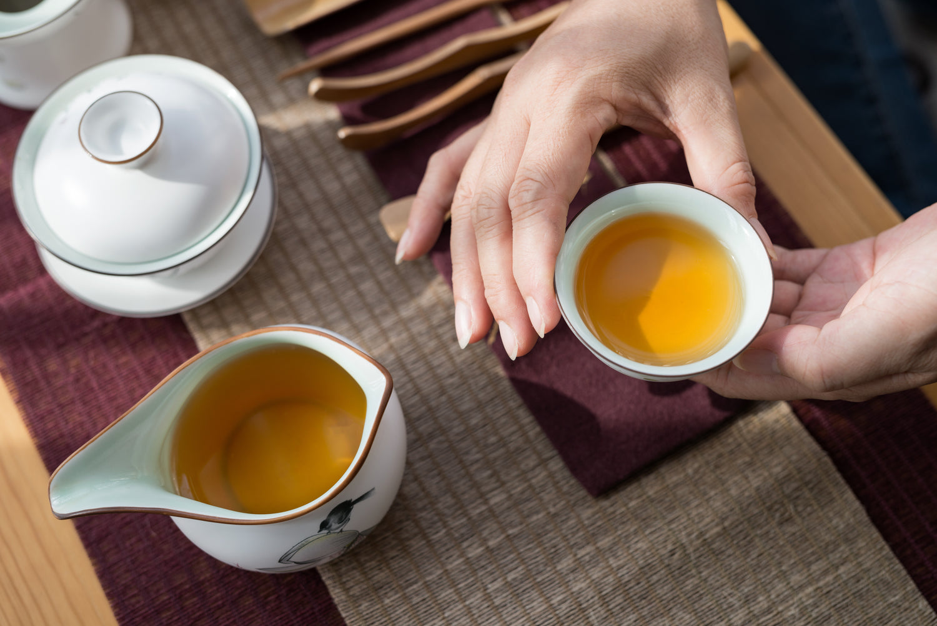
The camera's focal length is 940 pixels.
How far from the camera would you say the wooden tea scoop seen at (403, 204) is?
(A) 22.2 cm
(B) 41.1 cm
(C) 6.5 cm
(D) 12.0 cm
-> (B)
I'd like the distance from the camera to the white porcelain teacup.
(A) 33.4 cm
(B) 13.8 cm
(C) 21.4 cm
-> (A)
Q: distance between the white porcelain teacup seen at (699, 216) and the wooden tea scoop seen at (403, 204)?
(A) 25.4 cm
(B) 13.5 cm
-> (B)
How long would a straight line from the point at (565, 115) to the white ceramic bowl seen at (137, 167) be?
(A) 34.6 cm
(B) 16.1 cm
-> (B)
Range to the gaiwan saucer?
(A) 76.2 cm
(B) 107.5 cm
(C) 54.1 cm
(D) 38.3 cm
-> (D)
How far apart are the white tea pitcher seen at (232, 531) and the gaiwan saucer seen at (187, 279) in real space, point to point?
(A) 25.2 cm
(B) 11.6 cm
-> (B)
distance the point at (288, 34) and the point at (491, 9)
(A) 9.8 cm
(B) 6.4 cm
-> (A)
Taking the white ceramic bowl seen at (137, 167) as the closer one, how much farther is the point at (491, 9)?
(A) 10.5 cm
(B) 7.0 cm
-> (A)
